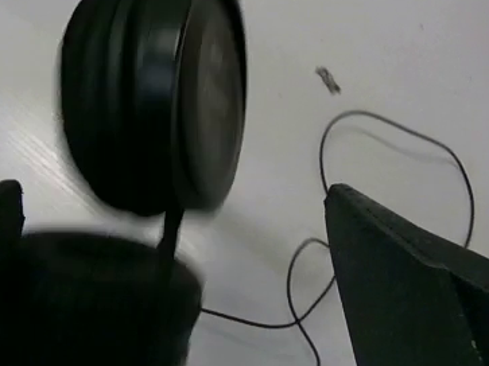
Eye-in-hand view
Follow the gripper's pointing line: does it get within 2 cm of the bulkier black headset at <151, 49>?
no
